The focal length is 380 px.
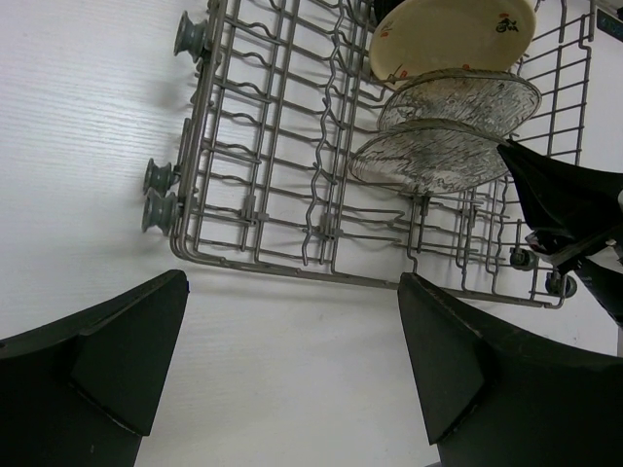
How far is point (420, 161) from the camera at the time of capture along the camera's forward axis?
37.5cm

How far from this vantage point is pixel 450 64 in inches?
16.15

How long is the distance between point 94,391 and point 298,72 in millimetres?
358

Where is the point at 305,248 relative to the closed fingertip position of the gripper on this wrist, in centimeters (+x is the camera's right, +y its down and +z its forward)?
(0.6, -0.5, 24.0)

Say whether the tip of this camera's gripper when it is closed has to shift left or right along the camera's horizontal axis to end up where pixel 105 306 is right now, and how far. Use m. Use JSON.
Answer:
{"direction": "left", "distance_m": 0.049}

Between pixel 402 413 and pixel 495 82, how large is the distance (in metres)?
0.374

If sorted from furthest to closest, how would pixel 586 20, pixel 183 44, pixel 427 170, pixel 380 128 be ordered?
pixel 586 20 > pixel 380 128 > pixel 427 170 > pixel 183 44

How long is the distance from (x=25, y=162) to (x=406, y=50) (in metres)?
0.359

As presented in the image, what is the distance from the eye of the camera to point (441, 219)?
1.560 feet

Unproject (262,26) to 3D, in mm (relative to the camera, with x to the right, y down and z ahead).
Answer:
(-40, -199, 358)

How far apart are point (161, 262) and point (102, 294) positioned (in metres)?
0.051

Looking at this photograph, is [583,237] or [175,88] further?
[175,88]

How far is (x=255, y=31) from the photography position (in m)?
0.358

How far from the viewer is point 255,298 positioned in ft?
1.207

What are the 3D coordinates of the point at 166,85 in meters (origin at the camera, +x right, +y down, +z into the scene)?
(-0.118, -0.130, 0.325)

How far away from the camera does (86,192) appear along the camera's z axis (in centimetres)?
30.0

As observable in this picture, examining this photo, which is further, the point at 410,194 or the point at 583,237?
the point at 410,194

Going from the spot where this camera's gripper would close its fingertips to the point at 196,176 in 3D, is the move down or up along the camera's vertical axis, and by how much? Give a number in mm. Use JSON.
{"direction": "up", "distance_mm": 70}

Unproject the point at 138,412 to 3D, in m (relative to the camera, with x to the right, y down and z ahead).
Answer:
(-0.048, 0.051, 0.110)

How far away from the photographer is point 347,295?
41.7 centimetres

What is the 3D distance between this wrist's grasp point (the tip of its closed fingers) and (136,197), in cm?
22.0

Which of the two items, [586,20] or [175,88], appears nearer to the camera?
[175,88]

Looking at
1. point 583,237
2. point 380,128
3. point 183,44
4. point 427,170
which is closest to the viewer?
point 583,237

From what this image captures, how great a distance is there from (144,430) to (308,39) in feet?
1.243

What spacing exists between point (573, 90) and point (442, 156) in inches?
17.04

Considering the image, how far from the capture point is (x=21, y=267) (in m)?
0.282

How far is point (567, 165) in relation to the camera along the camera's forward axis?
0.282 metres
